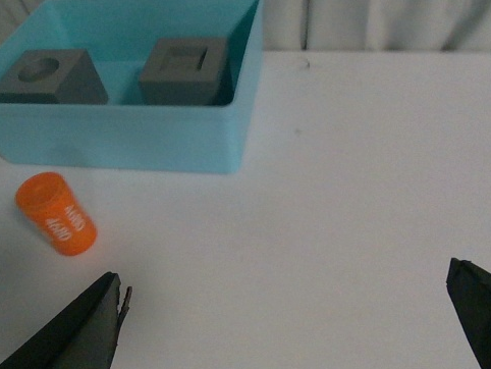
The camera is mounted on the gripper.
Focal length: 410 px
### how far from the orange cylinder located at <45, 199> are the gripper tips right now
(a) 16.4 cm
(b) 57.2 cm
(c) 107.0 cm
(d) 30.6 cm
d

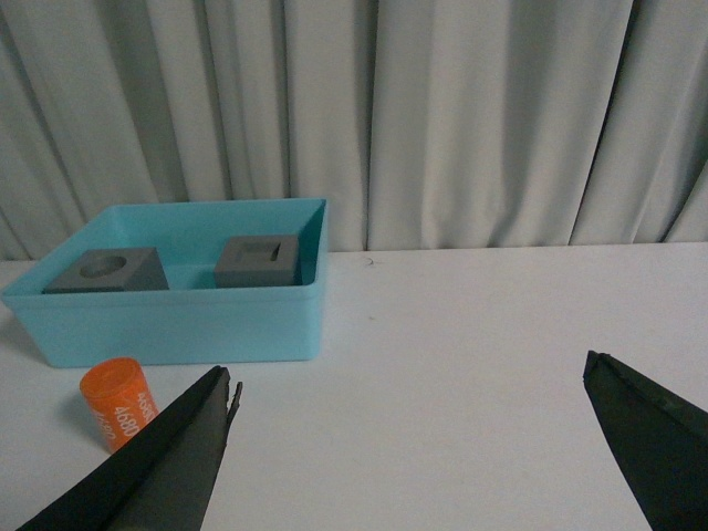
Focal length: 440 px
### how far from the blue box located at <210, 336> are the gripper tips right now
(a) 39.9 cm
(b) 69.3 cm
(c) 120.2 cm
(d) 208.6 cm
a

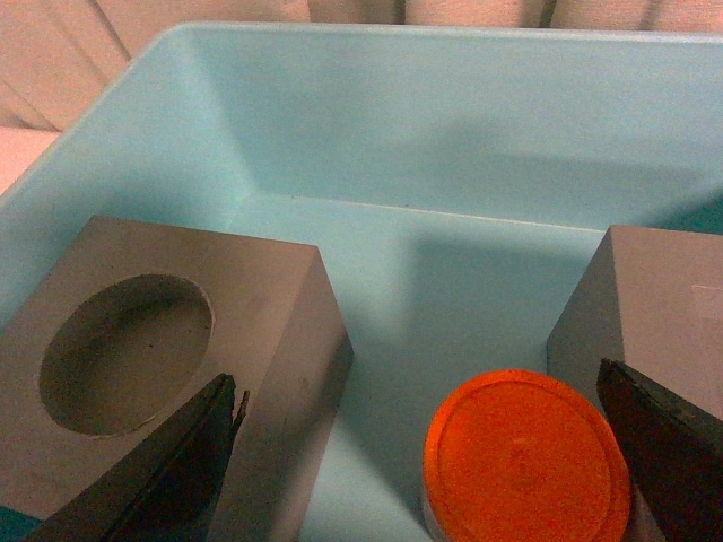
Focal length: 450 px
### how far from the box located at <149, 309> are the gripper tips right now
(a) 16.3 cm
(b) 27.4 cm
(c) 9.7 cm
c

